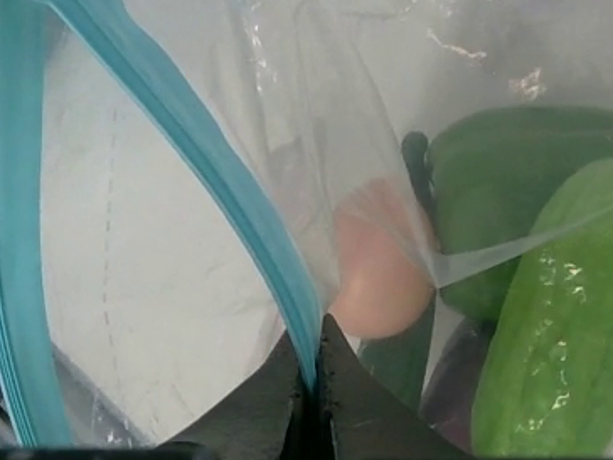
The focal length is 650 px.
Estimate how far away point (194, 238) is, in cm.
38.3
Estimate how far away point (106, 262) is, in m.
0.410
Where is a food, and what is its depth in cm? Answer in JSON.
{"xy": [386, 290], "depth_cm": 27.4}
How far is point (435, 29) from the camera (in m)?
0.297
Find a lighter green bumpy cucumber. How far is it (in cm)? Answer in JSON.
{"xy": [593, 290], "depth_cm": 23.5}
